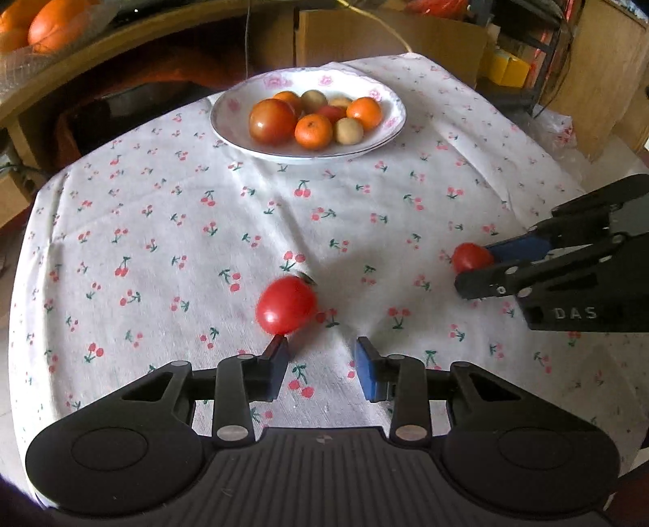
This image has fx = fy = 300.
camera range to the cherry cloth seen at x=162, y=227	0.214 m
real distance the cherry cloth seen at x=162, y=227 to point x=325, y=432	0.211 m
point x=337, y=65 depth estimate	0.360 m
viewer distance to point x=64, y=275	0.186 m
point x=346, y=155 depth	0.209 m
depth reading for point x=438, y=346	0.174 m
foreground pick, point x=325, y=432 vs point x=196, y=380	Point x=325, y=432
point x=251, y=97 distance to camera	0.285 m
